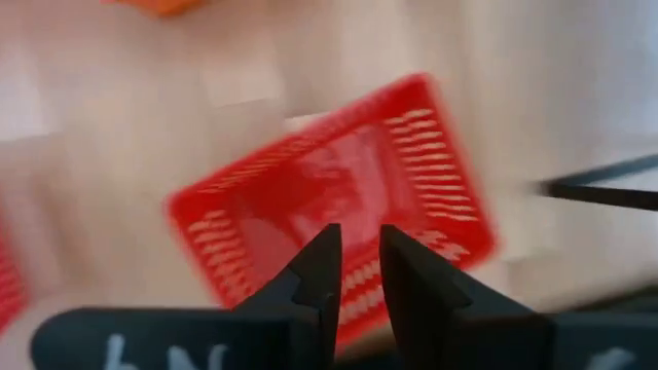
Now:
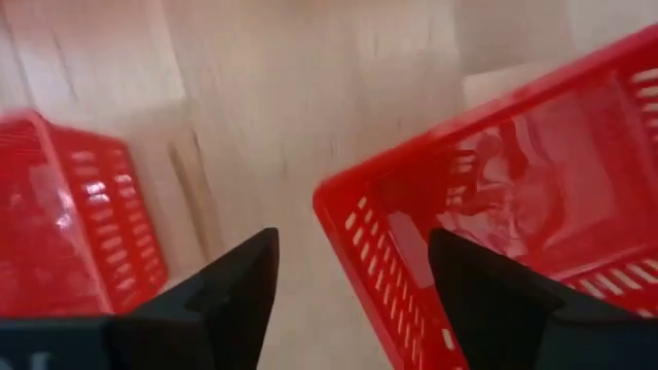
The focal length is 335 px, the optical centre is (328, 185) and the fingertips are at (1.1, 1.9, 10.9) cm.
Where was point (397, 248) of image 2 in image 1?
[244, 246]
